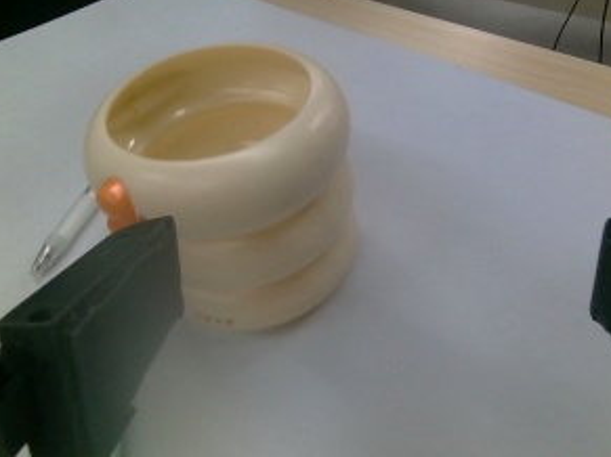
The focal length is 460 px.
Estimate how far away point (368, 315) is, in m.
0.21
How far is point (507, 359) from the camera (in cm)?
19.4
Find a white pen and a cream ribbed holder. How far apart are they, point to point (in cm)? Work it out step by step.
White pen: pixel (82, 210), depth ≈ 27.5 cm
Cream ribbed holder: pixel (215, 139), depth ≈ 21.4 cm
Offset in the image plane ≈ 10.4 cm
Depth offset = 27.5 − 21.4 = 6.1 cm
Straight-line distance = √(offset in the image plane² + depth offset²) = √(10.4² + 6.1²) = 12.1 cm
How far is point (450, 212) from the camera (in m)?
0.25
